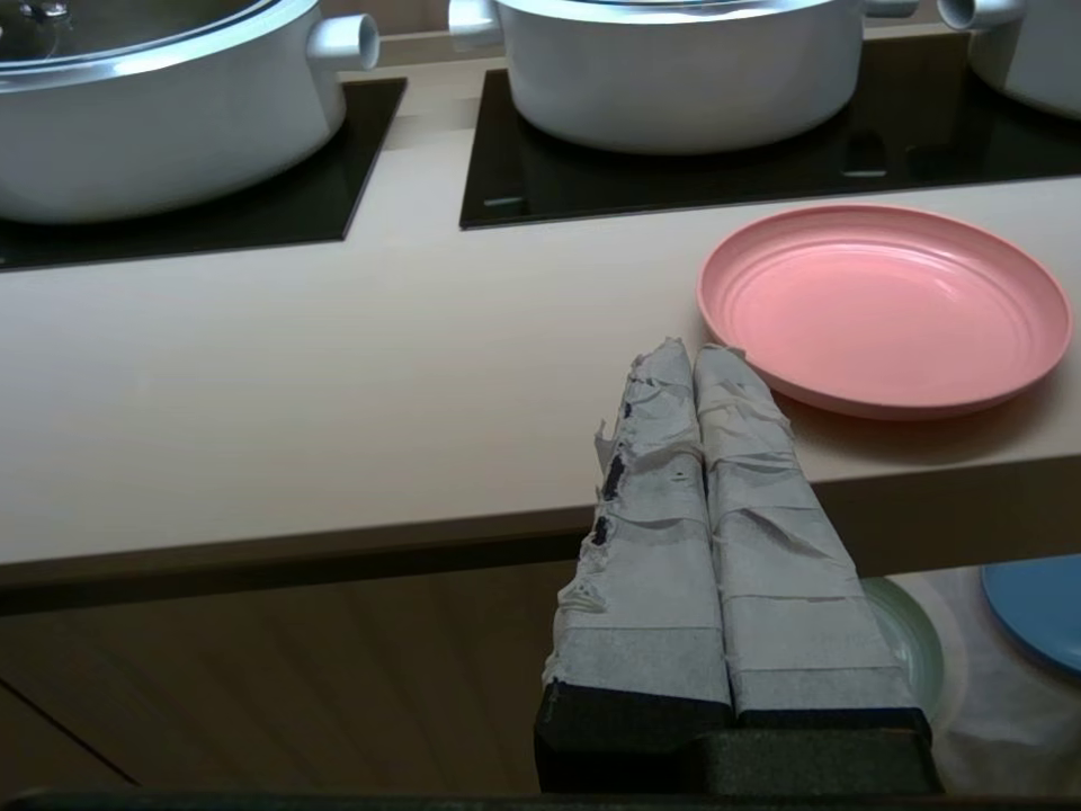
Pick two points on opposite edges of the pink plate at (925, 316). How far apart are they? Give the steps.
True size ≈ 19.1 cm
Edges: (699, 293), (1070, 332)
Size in the image = √((1070 − 699)² + (332 − 293)²) = 373 px
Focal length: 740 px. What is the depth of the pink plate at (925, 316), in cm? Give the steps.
Distance from the camera = focal length × true size / size in the image = 740 × 19.1 / 373 = 37.9 cm
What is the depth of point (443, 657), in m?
0.397
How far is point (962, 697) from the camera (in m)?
0.681
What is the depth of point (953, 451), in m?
0.343
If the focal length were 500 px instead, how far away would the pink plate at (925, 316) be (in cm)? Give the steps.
Distance from the camera = focal length × true size / size in the image = 500 × 19.1 / 373 = 25.6 cm
